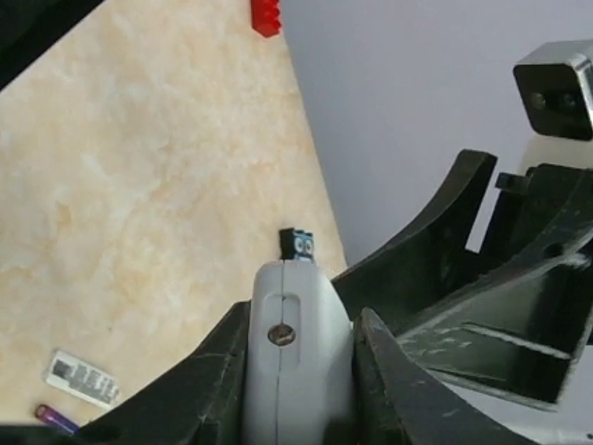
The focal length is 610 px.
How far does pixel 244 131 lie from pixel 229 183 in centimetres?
7.3

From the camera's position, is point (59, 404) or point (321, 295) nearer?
point (321, 295)

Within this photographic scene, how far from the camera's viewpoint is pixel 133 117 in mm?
519

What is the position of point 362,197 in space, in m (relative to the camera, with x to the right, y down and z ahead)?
(0.093, -0.035, 0.862)

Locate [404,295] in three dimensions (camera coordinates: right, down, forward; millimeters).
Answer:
(54, 37, 301)

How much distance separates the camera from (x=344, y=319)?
12.2 cm

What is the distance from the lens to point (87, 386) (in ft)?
1.396

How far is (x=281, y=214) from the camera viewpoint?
0.703 m

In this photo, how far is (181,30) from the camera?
597 mm

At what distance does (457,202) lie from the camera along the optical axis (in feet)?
1.005

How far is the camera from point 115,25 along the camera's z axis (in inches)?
20.33

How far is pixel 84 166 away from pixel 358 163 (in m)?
0.461

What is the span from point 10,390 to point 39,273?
0.260ft

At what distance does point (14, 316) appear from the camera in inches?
15.40

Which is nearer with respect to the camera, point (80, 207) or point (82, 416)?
point (82, 416)

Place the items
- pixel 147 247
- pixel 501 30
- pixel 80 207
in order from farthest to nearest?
1. pixel 501 30
2. pixel 147 247
3. pixel 80 207

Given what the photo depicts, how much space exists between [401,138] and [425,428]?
2.478 feet

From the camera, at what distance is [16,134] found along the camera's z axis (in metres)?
0.414

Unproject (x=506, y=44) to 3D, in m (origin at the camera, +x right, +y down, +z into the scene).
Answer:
(0.248, -0.210, 0.718)

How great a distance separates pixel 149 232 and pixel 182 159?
87 millimetres

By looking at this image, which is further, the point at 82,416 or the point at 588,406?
the point at 588,406

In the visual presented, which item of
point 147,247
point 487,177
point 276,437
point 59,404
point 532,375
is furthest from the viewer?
point 147,247

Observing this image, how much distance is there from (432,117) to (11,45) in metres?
0.567
